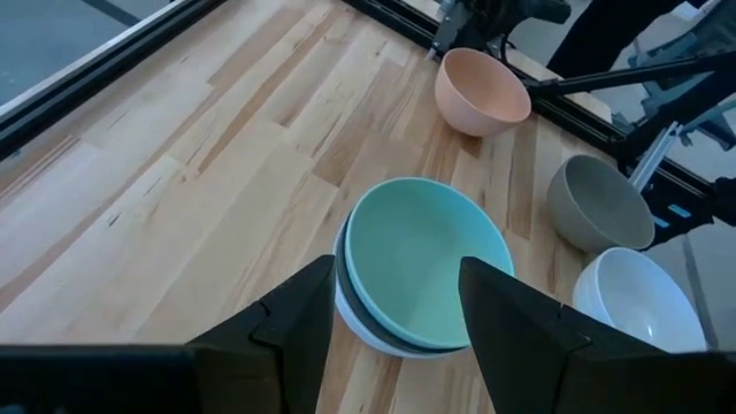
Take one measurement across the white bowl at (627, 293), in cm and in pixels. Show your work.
Actual size ≈ 15.1 cm
Edge pixels: (583, 270), (699, 322)
Apparent size = sqrt((699 - 583)^2 + (322 - 270)^2) = 127 px
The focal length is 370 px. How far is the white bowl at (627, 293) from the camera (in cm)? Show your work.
Depth = focal length * actual size / apparent size = 370 * 15.1 / 127 = 44.0 cm
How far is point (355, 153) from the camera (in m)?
0.486
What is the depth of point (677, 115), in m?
0.636
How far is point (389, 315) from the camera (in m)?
0.301
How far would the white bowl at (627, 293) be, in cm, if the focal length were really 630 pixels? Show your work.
Depth = focal length * actual size / apparent size = 630 * 15.1 / 127 = 74.9 cm
